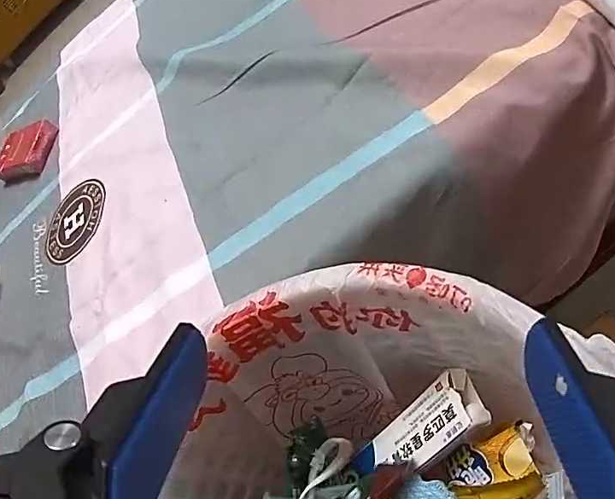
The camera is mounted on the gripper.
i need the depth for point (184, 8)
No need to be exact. around 19 in
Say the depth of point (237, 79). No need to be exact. around 15 in
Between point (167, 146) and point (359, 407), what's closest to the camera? point (359, 407)
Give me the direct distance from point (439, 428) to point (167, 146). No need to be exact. around 11 in
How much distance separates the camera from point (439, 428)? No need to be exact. around 11 in
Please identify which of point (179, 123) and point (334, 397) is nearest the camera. point (334, 397)
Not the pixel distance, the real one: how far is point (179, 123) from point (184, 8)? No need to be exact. around 7 in
